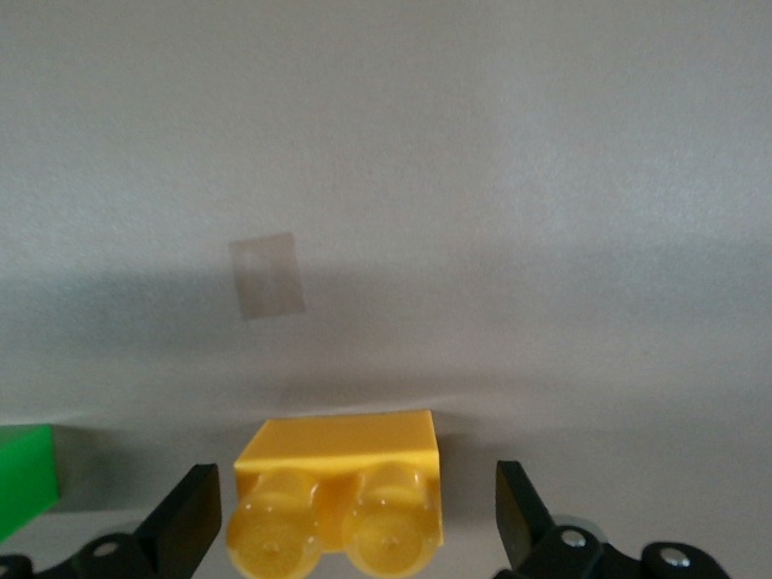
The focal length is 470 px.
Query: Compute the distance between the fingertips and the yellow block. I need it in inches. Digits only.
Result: 1.0
